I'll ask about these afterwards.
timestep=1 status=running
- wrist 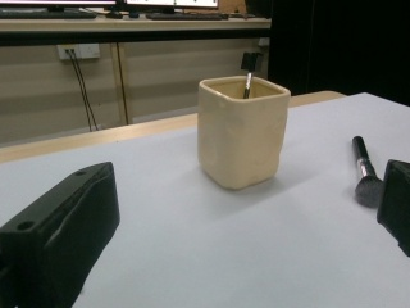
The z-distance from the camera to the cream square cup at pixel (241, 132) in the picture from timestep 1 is 27 cm.
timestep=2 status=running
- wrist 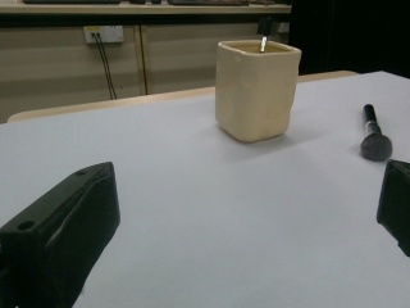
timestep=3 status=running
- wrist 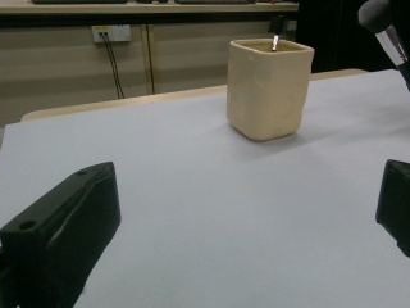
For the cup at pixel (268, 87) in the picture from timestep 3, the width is 10 cm.
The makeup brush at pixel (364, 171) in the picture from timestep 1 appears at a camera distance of 34 cm.
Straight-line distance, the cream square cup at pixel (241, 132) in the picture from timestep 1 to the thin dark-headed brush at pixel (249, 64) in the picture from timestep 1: 11 cm.
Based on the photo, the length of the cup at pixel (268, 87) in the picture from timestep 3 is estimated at 14 cm.
